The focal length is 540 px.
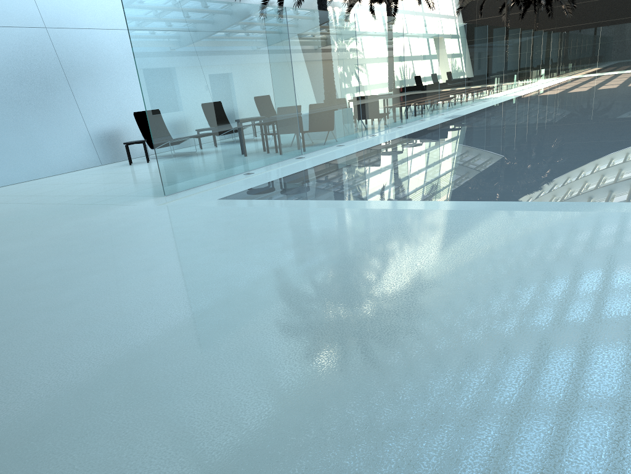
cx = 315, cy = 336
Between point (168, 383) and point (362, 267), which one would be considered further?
point (362, 267)

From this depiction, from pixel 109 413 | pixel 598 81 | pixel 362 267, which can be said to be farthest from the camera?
pixel 598 81

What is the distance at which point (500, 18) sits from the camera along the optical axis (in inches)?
1458

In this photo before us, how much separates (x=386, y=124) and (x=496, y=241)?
11135 mm

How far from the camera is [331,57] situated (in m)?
11.6

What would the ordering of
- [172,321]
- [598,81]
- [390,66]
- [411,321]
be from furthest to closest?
[598,81] > [390,66] > [172,321] > [411,321]

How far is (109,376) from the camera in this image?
9.34ft

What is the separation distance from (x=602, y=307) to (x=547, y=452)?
1.40 meters

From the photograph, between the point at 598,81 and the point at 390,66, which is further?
the point at 598,81

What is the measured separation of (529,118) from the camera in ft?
43.8

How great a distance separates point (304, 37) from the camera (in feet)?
34.9

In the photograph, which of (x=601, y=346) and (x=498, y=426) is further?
(x=601, y=346)

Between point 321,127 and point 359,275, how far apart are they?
8.73 meters

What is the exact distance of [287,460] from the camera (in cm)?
205

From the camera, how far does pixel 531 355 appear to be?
2567 millimetres

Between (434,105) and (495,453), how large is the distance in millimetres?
17305

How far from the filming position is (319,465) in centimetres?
200

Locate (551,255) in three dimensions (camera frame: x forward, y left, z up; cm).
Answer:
(384, -169, 58)

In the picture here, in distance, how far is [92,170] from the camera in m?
13.1

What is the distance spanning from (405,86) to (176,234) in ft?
38.5

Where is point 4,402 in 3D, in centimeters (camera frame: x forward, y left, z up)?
(271, 157, -33)

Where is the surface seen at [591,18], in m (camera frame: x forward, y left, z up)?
(34.53, -17.72, 20.46)

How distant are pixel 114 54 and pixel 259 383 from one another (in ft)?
49.3
